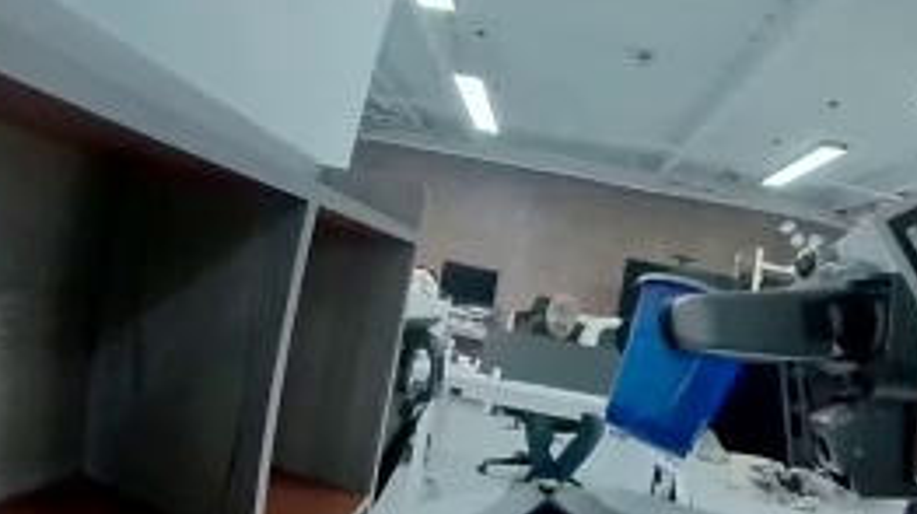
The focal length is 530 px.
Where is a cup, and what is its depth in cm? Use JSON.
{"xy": [670, 382], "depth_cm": 24.5}
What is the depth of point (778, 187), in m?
4.673
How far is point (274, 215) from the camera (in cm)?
27.7
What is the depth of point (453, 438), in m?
3.364
